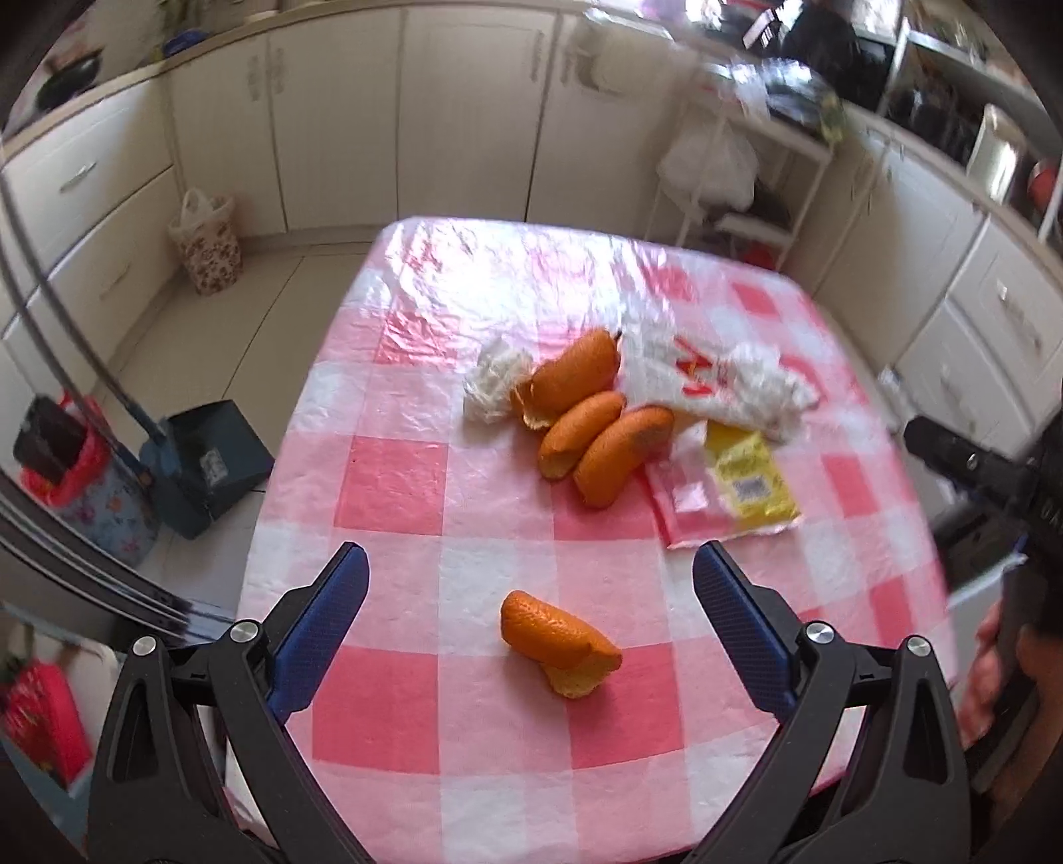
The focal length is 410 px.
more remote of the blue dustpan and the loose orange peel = blue dustpan
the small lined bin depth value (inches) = 30
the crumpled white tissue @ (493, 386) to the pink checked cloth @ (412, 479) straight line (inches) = 3
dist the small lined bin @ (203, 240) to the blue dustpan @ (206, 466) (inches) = 27
